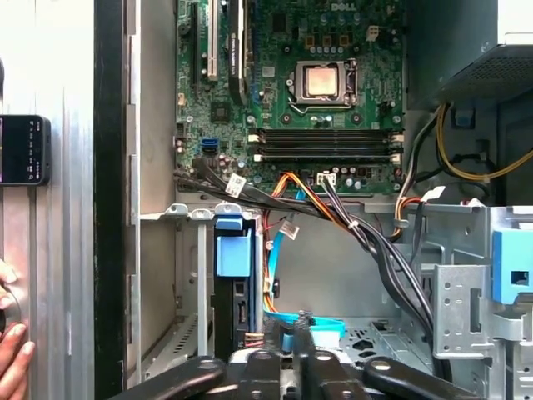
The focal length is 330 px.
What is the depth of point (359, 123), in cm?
35.2
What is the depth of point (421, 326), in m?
0.241
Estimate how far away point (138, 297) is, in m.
0.208
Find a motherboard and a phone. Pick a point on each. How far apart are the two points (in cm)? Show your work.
Motherboard: pixel (289, 83), depth ≈ 35.1 cm
Phone: pixel (25, 133), depth ≈ 36.5 cm
Difference in the image plane ≈ 29.9 cm
Depth difference = 36.5 − 35.1 = 1.4 cm
Distance = √(difference in the image plane² + depth difference²) = √(29.9² + 1.4²) = 29.9 cm
